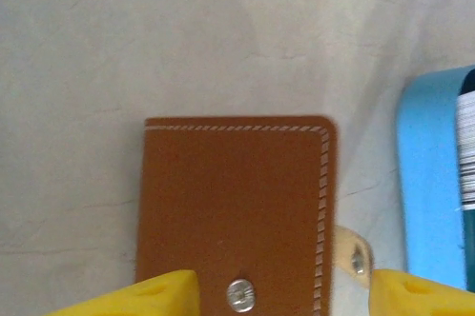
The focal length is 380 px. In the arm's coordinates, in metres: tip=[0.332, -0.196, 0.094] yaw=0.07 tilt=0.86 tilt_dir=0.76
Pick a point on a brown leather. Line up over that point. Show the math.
Brown leather: pixel (238, 195)
Where the gripper would land: (227, 270)
Error right in the image ≈ 0.004 m
Error up in the image ≈ 0.022 m
Image right, in the arm's axes = (cos(yaw), sin(yaw)) = (cos(0.07), sin(0.07)) = (0.998, 0.070)
Image up, in the arm's axes = (-sin(yaw), cos(yaw)) = (-0.070, 0.998)
Move = error right × image right + error up × image up = 0.004 × (0.998, 0.070) + 0.022 × (-0.070, 0.998) = (0.002, 0.022) m
Target = tip + move = (0.332, -0.196) + (0.002, 0.022) = (0.334, -0.174) m
Length of the move = √(0.002² + 0.022²) = 0.022 m
Lined up to begin with (within 0.02 m)? 0.022 ≥ 0.02, so no
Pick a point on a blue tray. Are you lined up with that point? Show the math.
Blue tray: pixel (456, 249)
Where the gripper would land: (227, 270)
Error right in the image ≈ 0.164 m
Error up in the image ≈ -0.020 m (as if seen from straight overhead; perspective puts the point's pixel above the landing spot)
Image right, in the arm's axes = (cos(yaw), sin(yaw)) = (cos(0.07), sin(0.07)) = (0.998, 0.070)
Image up, in the arm's axes = (-sin(yaw), cos(yaw)) = (-0.070, 0.998)
Move = error right × image right + error up × image up = 0.164 × (0.998, 0.070) + (-0.020) × (-0.070, 0.998) = (0.165, -0.008) m
Target = tip + move = (0.332, -0.196) + (0.165, -0.008) = (0.497, -0.204) m
Length of the move = √(0.165² + (-0.008)²) = 0.165 m
Lined up (within 0.02 m)? 0.165 ≥ 0.02, so no
